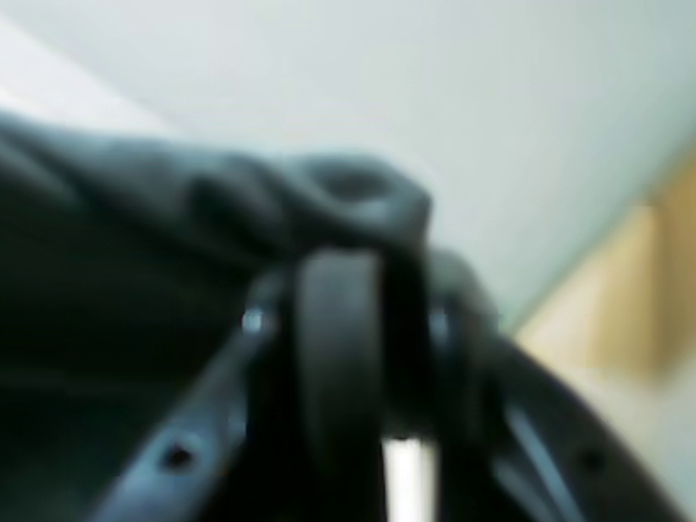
[request] Work out which of the surface at (210, 117) and the surface at (693, 261) is closer to the camera.
[reply] The surface at (210, 117).
[request] What depth does the camera see the surface at (100, 90) at?
[reply] 61.0 centimeters.
[request] What's the distance from my viewpoint to the surface at (563, 61)?
[reply] 52.4 centimeters.
[request] Please report the distance between the lens and the surface at (223, 129).
[reply] 61.2 centimeters.
